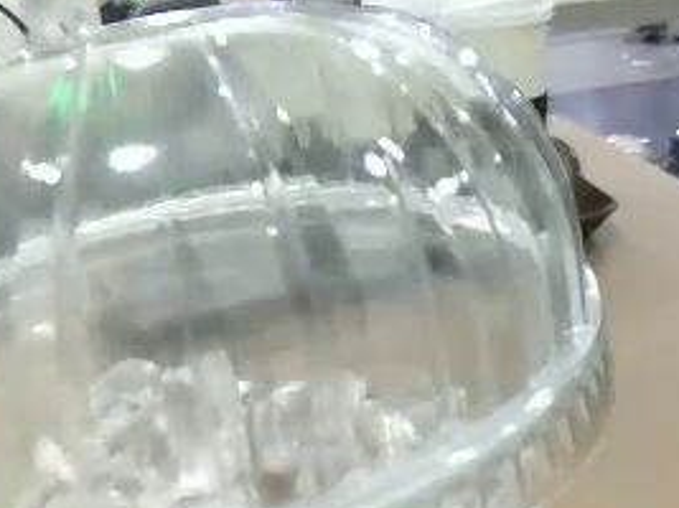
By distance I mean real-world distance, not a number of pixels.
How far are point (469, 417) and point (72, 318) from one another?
0.041 metres

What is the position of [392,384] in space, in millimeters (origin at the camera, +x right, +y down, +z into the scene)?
(5, 13, 90)

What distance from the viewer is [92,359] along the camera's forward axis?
0.288 ft

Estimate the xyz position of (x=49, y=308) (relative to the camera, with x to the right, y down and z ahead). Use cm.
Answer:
(-2.9, 0.5, 8.9)

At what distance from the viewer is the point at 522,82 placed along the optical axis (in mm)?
688

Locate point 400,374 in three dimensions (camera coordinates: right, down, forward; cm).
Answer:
(0.6, 1.2, 9.1)

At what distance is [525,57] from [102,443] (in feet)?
2.090

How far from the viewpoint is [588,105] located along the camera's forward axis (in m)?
4.186

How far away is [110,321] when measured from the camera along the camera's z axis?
0.292 ft

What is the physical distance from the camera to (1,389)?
0.286ft

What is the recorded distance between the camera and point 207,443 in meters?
0.085

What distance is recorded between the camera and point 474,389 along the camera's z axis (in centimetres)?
9.1

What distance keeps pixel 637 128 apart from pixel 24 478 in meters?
3.966

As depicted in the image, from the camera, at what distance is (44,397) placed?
8.7 cm

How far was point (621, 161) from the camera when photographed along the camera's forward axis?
83.5 centimetres
